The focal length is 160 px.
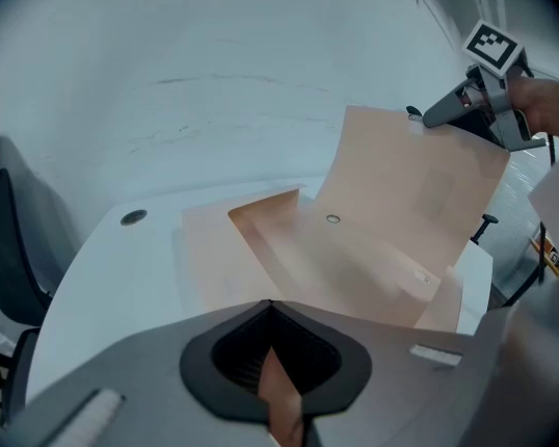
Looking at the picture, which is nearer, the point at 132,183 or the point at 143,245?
the point at 143,245

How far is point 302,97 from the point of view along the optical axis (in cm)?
42.6

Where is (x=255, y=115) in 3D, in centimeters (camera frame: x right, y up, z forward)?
(-6.9, 31.7, 40.4)

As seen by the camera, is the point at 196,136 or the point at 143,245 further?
the point at 196,136

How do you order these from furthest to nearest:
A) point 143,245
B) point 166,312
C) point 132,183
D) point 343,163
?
point 132,183, point 343,163, point 143,245, point 166,312

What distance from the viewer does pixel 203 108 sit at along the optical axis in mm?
335

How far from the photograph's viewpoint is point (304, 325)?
0.072 metres

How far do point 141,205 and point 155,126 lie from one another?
0.215m

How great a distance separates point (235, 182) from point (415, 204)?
0.465 meters

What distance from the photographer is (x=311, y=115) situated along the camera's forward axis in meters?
0.472

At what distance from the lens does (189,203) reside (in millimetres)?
358

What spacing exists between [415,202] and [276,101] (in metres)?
0.448

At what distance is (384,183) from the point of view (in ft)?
0.800

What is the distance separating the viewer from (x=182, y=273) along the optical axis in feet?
0.634

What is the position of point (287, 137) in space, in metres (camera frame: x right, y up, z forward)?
(0.028, 0.283, 0.480)

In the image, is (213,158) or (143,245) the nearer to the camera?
(143,245)

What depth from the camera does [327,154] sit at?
58.0cm

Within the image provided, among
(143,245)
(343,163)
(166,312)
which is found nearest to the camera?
(166,312)

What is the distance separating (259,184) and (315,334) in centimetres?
46.2

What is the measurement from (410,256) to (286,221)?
0.725 ft

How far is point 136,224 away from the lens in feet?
0.880

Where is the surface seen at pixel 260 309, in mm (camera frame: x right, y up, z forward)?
(-12, -55, 93)

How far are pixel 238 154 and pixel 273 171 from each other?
0.134 metres
